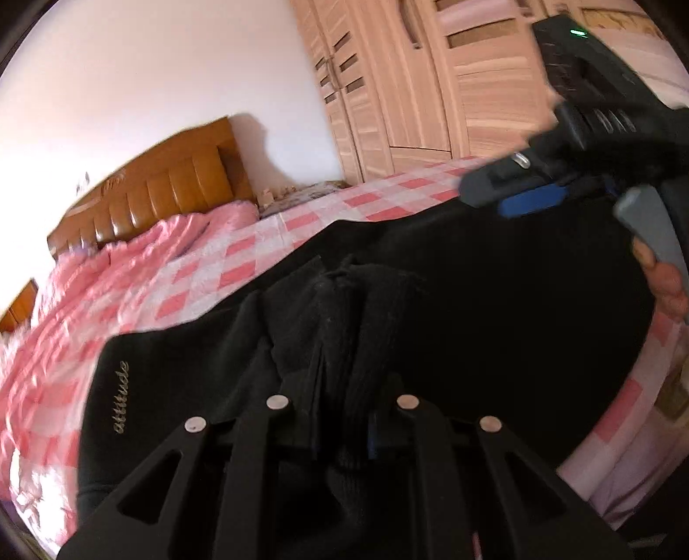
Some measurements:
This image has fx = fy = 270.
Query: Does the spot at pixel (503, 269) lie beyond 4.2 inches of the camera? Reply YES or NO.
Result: YES
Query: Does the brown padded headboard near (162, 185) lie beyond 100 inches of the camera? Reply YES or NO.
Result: NO
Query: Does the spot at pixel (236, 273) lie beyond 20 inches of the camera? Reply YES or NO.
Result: NO
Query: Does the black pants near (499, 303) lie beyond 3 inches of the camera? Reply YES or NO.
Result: YES
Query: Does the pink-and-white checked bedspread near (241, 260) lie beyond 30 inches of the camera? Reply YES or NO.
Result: NO
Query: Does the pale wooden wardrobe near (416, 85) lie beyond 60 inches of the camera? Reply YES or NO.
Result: NO
